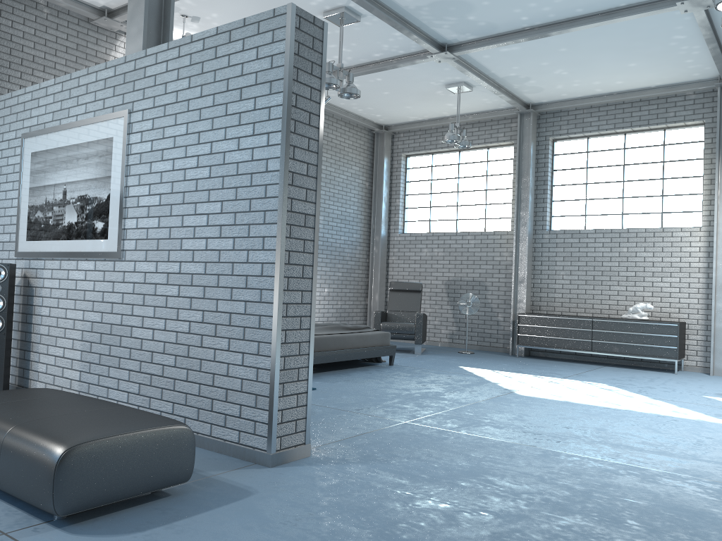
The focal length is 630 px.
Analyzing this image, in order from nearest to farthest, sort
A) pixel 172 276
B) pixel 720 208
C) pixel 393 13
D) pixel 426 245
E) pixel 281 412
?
1. pixel 281 412
2. pixel 172 276
3. pixel 393 13
4. pixel 720 208
5. pixel 426 245

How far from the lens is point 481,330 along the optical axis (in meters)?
10.5

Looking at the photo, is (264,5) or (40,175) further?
(264,5)

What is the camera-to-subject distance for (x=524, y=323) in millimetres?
9568

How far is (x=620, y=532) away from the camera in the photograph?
8.52 feet

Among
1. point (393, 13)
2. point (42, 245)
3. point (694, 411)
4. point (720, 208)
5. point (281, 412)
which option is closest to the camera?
point (281, 412)

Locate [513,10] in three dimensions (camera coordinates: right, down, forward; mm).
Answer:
(1629, -2780, 6673)

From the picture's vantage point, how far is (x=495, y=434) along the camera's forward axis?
4294mm

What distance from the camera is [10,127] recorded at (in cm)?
526

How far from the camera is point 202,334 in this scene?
3.69m

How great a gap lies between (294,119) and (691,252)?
7291 millimetres

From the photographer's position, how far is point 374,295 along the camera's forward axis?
11613 millimetres

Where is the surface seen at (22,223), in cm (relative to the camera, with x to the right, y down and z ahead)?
(-273, -38, 503)

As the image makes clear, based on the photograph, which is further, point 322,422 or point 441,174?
point 441,174

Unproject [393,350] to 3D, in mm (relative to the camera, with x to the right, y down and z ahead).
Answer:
(413, 1009, 7886)

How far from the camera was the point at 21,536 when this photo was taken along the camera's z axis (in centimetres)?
231

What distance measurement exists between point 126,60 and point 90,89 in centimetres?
46

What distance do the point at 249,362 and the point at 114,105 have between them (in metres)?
2.19

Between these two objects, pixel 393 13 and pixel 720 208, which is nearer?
pixel 393 13

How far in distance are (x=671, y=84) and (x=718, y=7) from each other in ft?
14.9

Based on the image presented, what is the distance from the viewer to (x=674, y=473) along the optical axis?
139 inches

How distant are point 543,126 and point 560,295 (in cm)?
273

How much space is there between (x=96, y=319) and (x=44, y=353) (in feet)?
2.47
